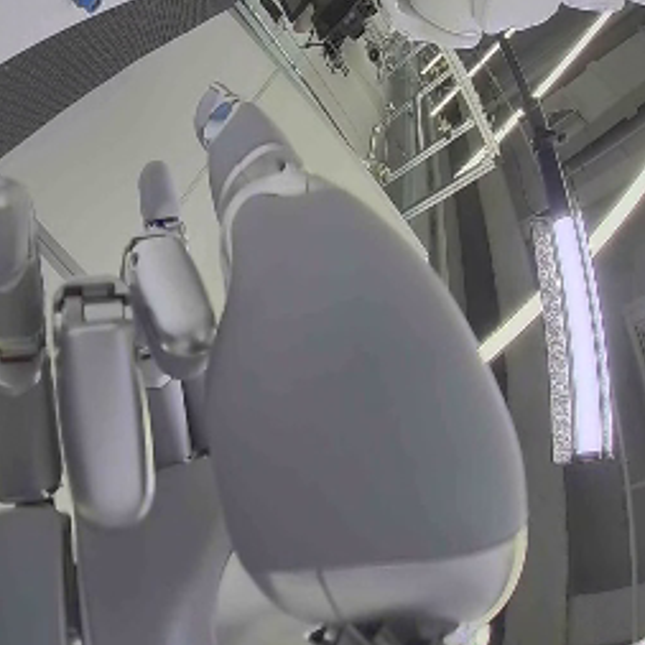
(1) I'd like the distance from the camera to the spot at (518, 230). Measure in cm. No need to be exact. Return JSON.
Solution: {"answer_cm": 262}
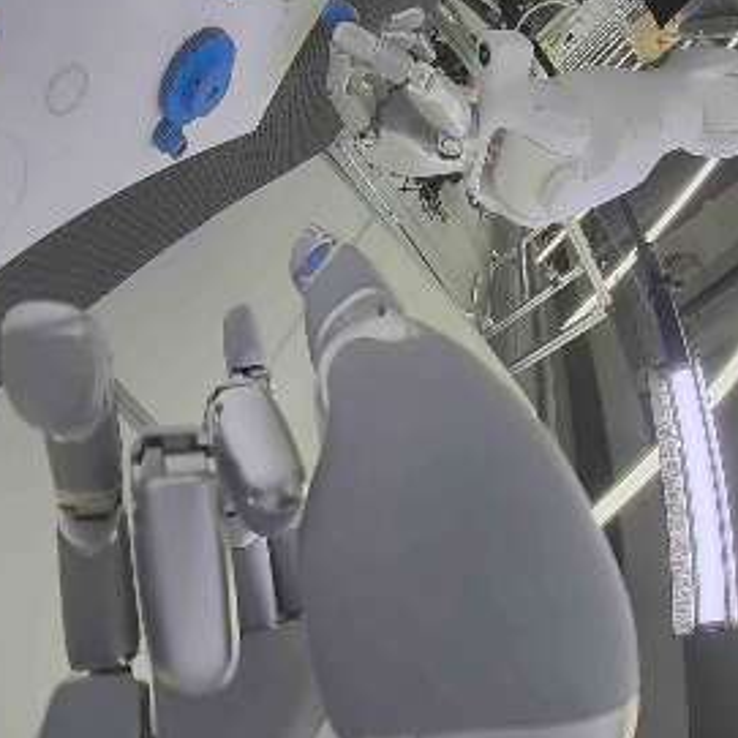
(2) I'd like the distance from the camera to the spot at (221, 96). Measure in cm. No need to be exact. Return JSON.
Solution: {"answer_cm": 24}
